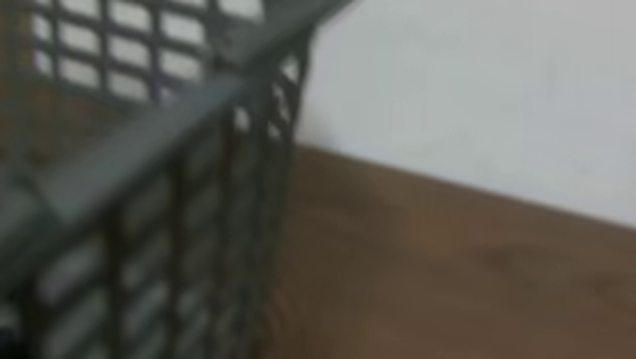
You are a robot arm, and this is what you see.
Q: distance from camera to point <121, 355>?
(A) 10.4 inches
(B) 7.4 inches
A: A
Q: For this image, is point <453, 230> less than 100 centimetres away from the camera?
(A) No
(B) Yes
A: B
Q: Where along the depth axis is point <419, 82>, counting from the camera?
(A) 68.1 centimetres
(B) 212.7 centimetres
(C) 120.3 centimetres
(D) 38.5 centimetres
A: A
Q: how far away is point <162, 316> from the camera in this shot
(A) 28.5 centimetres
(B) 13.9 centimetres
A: A
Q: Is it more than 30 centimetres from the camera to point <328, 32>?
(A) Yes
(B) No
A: A
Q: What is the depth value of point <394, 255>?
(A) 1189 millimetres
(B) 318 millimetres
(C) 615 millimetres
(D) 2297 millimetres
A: C
